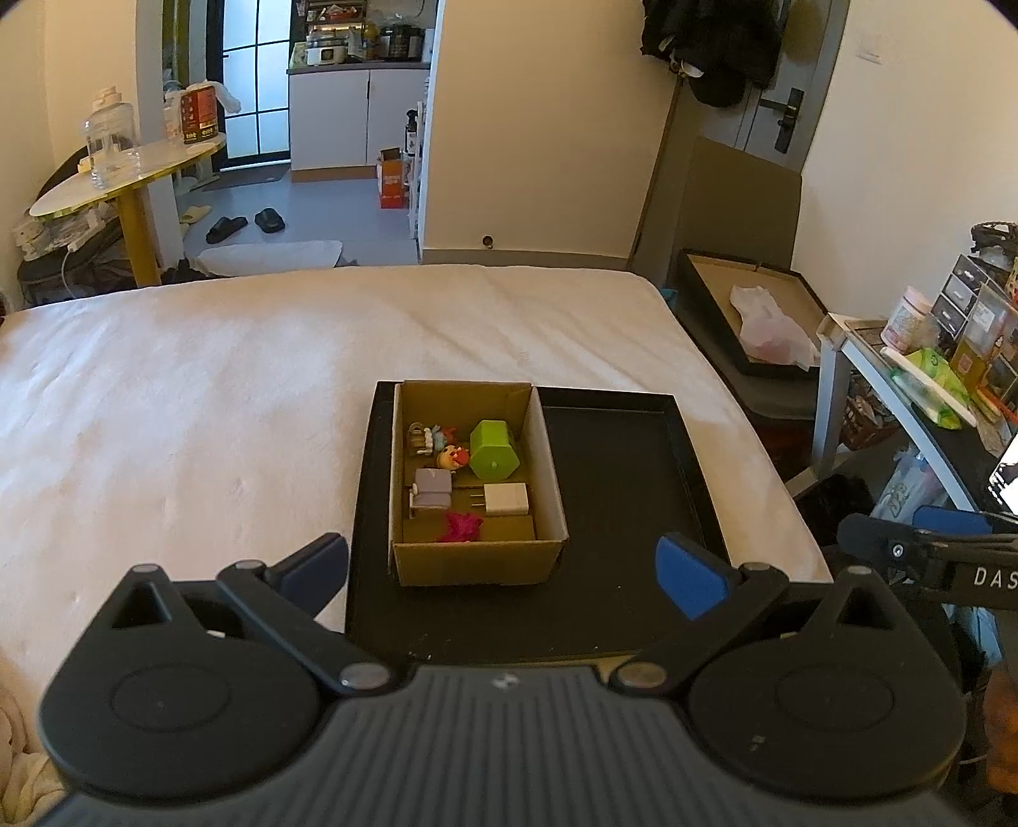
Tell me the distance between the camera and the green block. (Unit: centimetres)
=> 47.0
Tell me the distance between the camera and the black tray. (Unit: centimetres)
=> 55.5
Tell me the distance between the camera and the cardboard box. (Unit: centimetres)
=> 37.1
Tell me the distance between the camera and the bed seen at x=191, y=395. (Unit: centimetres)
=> 54.2
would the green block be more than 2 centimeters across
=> Yes
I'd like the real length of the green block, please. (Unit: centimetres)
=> 6.7
